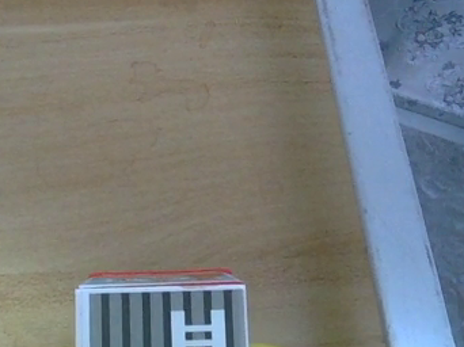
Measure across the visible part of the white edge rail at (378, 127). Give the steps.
Actual size: about 1.2 cm
Opposite edges: (345, 136), (397, 123)
Apparent size = sqrt((397 - 345)^2 + (136 - 123)^2) = 54 px
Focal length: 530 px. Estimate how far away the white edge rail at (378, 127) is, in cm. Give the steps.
Depth = focal length * actual size / apparent size = 530 * 1.2 / 54 = 11.8 cm
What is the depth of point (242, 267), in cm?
12.5
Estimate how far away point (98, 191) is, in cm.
13.2
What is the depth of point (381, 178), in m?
0.108
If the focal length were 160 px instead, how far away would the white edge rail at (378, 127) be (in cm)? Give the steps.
Depth = focal length * actual size / apparent size = 160 * 1.2 / 54 = 3.6 cm
